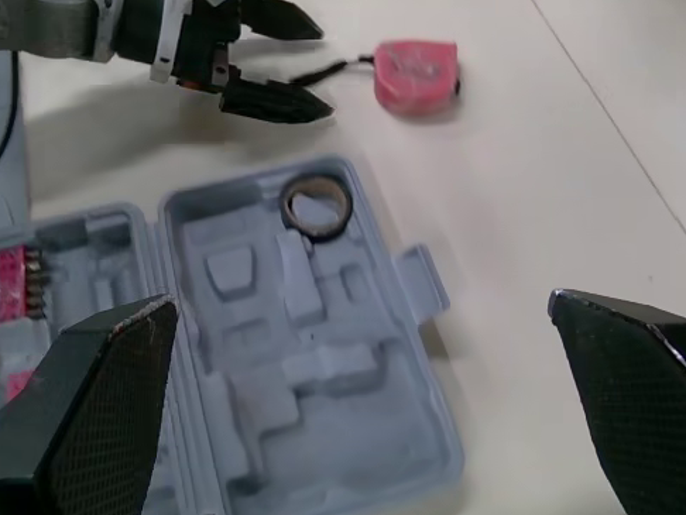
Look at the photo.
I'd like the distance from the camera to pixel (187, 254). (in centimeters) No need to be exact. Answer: 32 cm from the camera.
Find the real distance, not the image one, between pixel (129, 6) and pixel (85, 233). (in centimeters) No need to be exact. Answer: About 13 cm, straight-line.
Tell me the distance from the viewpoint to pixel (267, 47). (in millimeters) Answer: Somewhere near 402 mm.
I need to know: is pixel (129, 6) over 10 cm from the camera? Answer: yes
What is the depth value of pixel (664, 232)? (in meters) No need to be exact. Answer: It's 0.35 m away.
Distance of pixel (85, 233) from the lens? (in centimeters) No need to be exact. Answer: It's 32 cm away.
